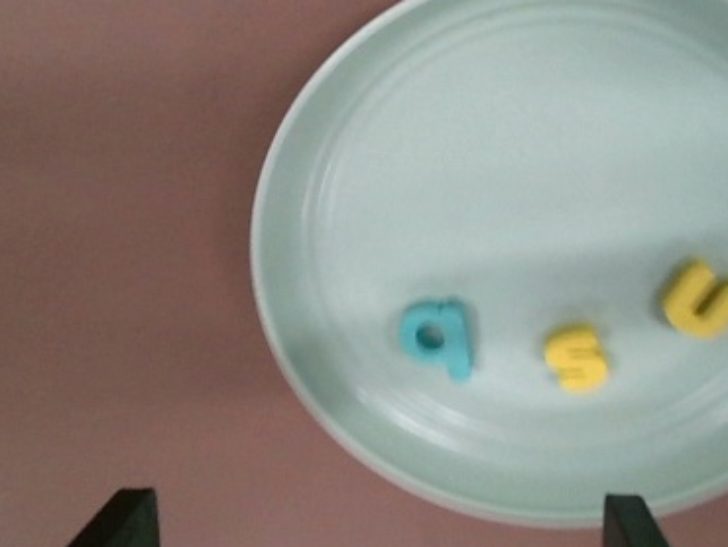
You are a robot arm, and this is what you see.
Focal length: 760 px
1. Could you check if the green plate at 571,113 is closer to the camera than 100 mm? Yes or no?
No
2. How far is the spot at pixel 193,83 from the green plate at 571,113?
124 mm
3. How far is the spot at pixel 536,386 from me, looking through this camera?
281 mm
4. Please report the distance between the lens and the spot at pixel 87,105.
266 mm
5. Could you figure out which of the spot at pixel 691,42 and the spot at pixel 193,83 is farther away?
The spot at pixel 193,83
